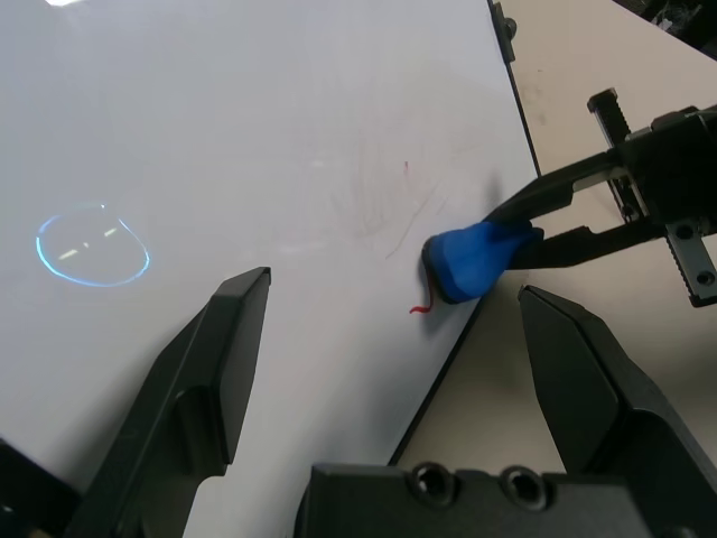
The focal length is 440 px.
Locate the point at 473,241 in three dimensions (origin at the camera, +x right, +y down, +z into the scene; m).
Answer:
(0.059, -0.015, 0.227)

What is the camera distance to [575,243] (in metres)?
0.223

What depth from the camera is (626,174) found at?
0.201 meters

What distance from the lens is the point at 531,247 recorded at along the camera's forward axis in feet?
0.772

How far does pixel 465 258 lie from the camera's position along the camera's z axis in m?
0.222

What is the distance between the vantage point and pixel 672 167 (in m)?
0.183

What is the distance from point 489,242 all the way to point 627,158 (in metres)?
0.071

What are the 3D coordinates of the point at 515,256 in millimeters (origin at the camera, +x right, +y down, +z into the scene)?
(84, -8, 237)

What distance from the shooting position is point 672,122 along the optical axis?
181 mm

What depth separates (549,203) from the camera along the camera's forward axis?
232 mm

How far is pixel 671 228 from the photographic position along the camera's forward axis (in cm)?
18.5
